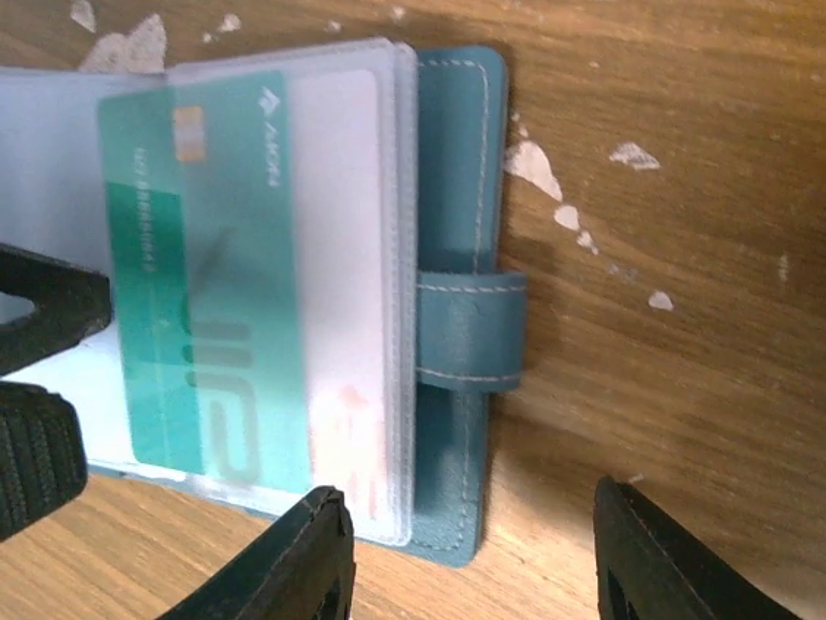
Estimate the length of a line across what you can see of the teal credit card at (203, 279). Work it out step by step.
Real span: about 8.4 cm
Edge pixels: (191, 86), (216, 478)
Apparent span = sqrt((216 - 191)^2 + (478 - 86)^2) = 393 px
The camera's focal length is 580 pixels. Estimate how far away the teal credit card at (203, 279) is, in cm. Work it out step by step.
Depth = focal length * real span / apparent span = 580 * 8.4 / 393 = 12.4 cm
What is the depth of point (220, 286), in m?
0.120
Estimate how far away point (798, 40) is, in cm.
9.3
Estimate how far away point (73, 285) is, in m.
0.133
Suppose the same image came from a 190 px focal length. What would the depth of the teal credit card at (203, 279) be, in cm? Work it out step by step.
Depth = focal length * real span / apparent span = 190 * 8.4 / 393 = 4.1 cm
